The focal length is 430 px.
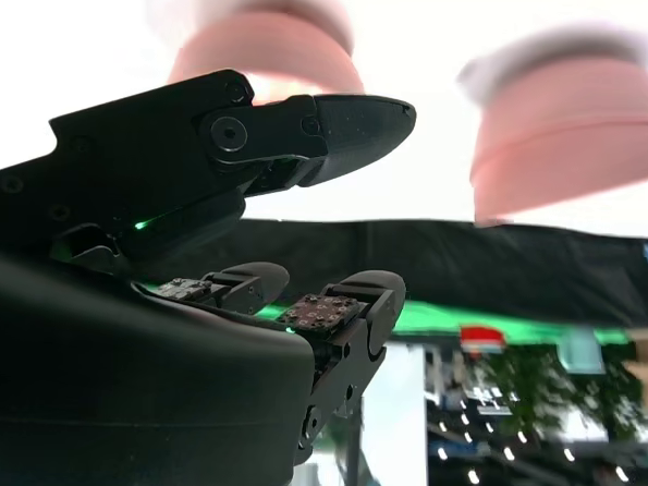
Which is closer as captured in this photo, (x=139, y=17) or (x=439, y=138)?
(x=139, y=17)

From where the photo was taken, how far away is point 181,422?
7.1 centimetres

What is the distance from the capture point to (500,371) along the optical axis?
337.9 centimetres

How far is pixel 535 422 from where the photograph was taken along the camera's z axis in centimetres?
326.5

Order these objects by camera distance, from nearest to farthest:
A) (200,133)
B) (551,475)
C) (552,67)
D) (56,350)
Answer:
(56,350)
(200,133)
(552,67)
(551,475)

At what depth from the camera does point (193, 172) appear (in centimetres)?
9.0

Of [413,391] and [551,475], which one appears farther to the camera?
[551,475]

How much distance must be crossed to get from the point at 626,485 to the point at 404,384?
332.4cm

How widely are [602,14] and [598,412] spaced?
12.304 feet

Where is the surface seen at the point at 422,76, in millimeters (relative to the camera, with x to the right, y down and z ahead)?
(64, -109, 280)

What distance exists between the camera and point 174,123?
0.287ft

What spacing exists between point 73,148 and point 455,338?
1209 mm

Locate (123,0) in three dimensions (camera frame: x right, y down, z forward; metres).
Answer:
(-0.104, -0.126, 0.220)

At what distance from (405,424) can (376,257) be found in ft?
4.36

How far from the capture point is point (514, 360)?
10.978ft

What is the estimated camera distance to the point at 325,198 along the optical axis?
0.53m

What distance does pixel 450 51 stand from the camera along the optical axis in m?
0.26

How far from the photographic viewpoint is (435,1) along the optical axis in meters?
0.22

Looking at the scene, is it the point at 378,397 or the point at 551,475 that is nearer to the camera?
the point at 378,397

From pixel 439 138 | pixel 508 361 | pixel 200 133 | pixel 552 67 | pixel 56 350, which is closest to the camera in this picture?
pixel 56 350

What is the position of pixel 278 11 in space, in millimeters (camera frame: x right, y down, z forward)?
(-24, -123, 227)

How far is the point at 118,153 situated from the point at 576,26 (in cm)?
25.5

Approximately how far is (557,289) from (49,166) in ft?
3.35
